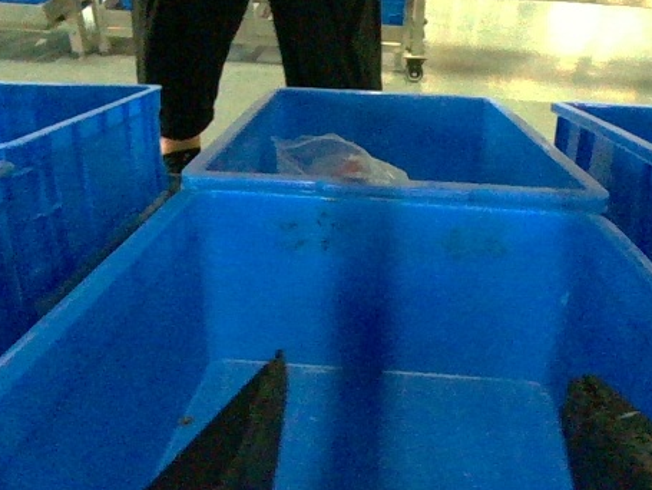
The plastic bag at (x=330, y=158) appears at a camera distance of 69.6 centimeters.
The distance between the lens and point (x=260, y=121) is 72.6 centimeters.
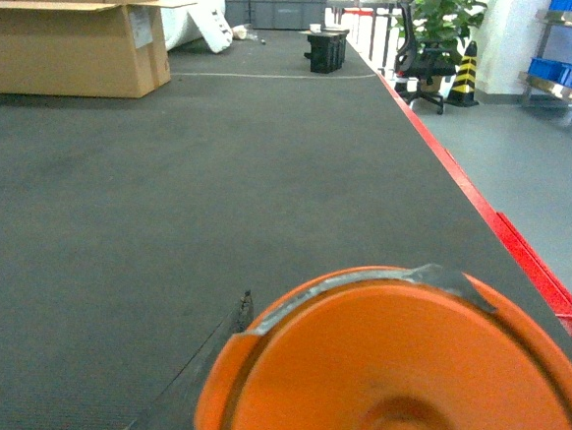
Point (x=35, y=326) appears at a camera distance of 39.9 centimeters.
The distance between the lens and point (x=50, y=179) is 70.2 centimeters.
